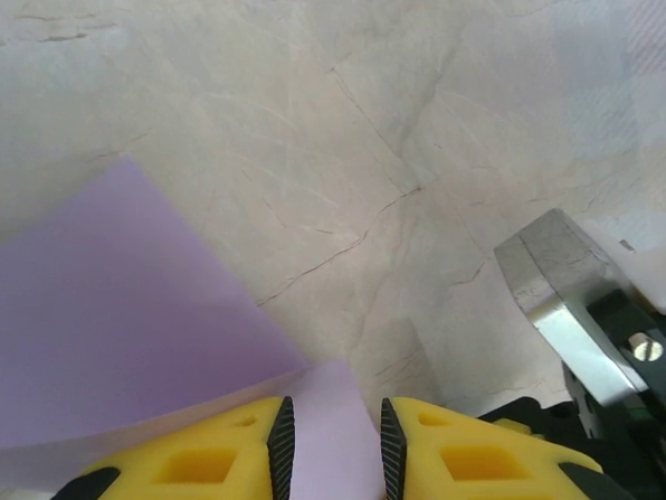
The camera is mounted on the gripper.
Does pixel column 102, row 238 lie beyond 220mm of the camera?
no
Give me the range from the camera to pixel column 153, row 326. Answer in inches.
Somewhere near 4.4in.
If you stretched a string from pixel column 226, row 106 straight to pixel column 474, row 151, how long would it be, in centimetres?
My estimate is 12.5cm.
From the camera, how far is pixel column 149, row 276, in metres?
The camera is 0.111m from pixel column 149, row 276.
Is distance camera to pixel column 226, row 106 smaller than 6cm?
no
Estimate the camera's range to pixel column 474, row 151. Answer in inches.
It's about 8.1in away.
